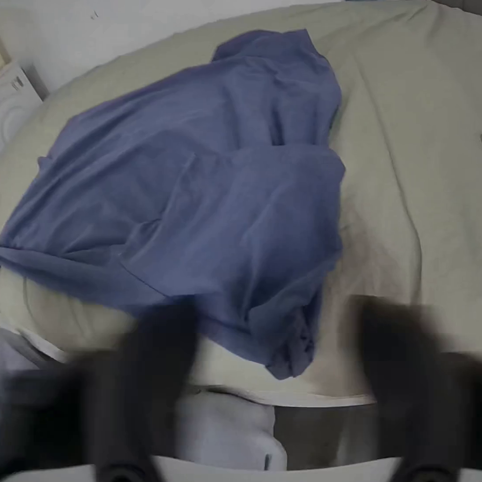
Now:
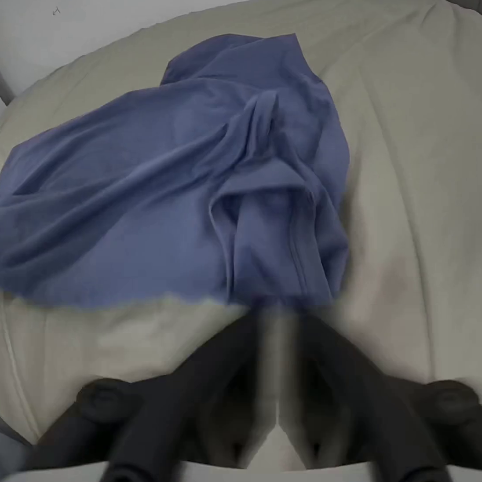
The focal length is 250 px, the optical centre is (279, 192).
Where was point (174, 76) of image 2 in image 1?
[222, 55]
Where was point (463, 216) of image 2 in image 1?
[420, 123]
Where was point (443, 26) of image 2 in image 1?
[426, 20]
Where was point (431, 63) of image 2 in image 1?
[408, 45]
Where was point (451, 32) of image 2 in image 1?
[432, 24]
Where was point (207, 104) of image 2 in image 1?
[248, 71]
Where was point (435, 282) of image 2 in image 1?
[399, 152]
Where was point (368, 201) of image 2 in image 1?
[353, 114]
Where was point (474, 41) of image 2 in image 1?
[450, 29]
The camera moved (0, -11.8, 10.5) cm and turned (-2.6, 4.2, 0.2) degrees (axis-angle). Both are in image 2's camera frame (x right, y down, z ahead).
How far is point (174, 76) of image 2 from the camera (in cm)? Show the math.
Same point in image 1: (222, 55)
Lens distortion: too large to triangulate
Depth ≈ 28.8 cm
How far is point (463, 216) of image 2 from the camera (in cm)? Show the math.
Same point in image 1: (420, 123)
Lens distortion: too large to triangulate
Depth ≈ 17.1 cm
